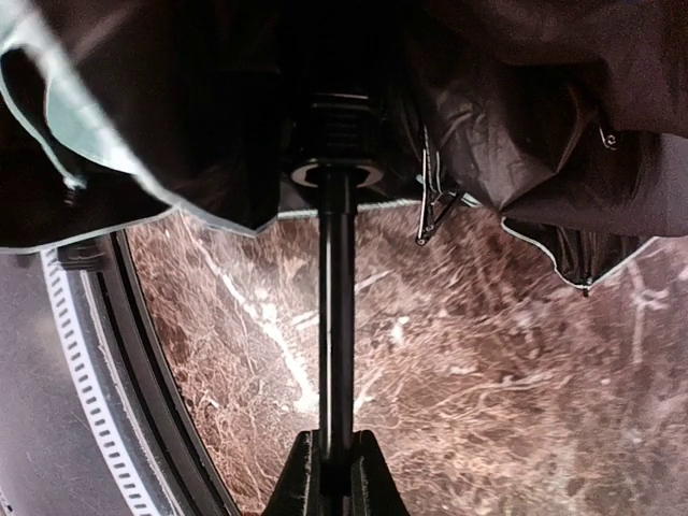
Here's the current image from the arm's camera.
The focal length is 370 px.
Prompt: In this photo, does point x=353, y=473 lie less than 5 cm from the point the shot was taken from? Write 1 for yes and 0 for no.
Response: 0

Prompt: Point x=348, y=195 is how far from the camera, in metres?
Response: ~0.084 m.

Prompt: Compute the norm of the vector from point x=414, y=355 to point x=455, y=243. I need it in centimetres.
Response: ~7.3 cm.

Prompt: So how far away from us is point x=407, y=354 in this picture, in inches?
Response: ~8.6 in.

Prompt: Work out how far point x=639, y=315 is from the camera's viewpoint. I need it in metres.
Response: ~0.185 m.

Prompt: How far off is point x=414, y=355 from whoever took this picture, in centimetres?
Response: ~21.8 cm.

